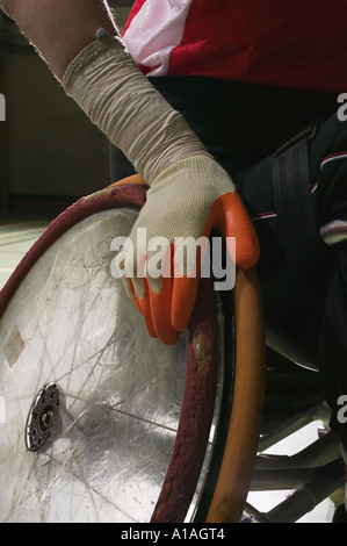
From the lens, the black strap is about 94.5 cm away.
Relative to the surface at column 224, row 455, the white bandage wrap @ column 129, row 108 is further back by 16.9 cm.
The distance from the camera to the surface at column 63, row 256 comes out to 114.2 cm.
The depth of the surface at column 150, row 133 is 100.1 cm.
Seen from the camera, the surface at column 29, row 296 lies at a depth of 119.2 cm.
